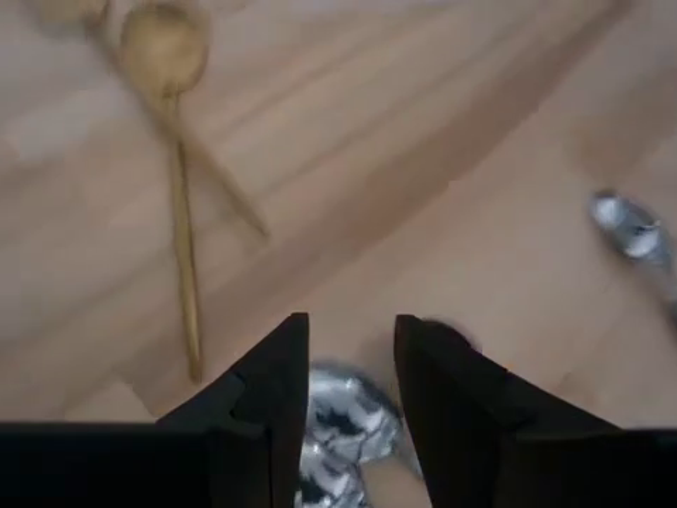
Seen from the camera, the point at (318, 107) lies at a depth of 22.8 centimeters.
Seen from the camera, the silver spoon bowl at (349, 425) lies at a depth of 18.9 centimeters.
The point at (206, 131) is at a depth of 20.6 centimeters.
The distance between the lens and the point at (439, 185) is 23.8 centimeters.
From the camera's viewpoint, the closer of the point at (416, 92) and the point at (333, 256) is the point at (333, 256).
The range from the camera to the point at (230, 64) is 21.9 centimeters.
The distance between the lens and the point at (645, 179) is 28.7 centimeters.
